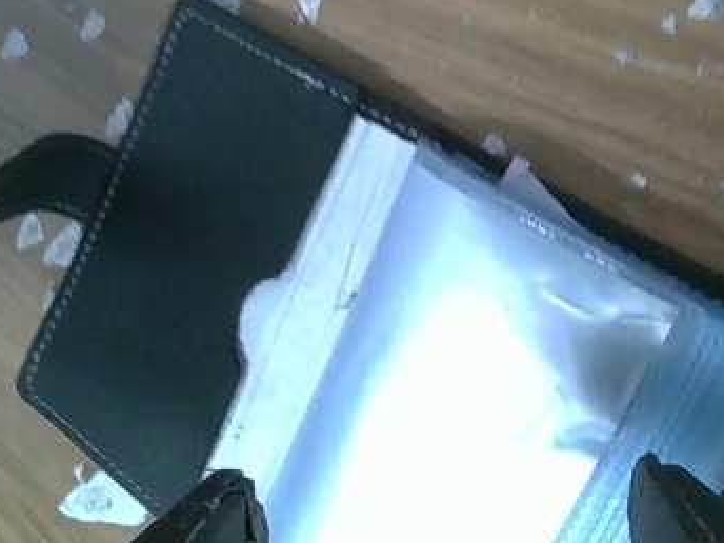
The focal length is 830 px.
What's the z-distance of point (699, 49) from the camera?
The estimated depth of point (699, 49) from the camera is 12.4 cm.
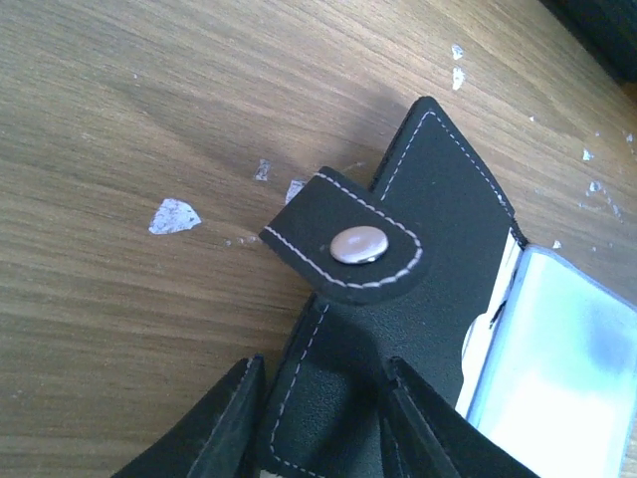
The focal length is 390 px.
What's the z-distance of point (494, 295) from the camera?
The estimated depth of point (494, 295) from the camera is 12.5 cm.
